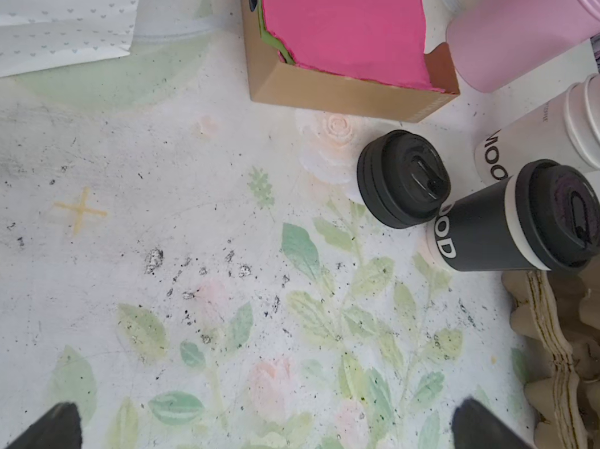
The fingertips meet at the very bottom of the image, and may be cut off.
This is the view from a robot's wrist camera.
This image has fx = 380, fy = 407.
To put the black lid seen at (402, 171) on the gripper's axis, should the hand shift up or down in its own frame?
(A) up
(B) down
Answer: B
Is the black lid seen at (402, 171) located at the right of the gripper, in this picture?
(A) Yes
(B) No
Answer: A
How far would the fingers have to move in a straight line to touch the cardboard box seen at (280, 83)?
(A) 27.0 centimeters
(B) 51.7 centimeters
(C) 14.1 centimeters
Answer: A
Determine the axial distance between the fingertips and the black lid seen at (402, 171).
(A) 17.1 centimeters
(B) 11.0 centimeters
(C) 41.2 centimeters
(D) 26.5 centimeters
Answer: D
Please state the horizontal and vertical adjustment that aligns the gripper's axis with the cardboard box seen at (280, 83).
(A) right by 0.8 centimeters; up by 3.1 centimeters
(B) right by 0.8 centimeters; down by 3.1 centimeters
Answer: A
